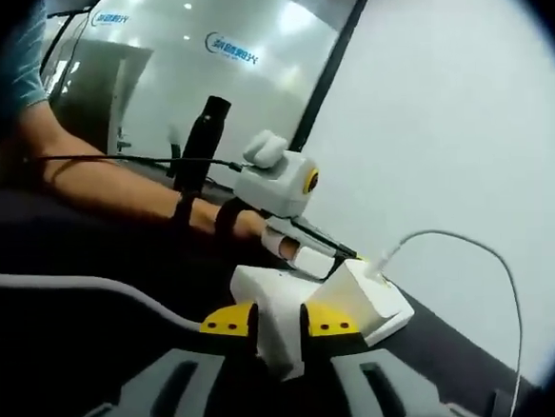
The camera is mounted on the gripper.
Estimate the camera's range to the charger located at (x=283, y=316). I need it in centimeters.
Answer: Looks like 11.0 cm.
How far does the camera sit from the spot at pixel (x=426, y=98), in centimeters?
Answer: Approximately 37.1 cm.
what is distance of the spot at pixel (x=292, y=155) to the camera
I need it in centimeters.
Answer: 18.3 cm from the camera.
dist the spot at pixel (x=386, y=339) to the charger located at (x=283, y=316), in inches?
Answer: roughly 5.8 in
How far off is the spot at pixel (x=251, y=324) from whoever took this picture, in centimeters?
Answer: It's 9.3 cm away.
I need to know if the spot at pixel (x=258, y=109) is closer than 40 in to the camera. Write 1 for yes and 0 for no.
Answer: 1
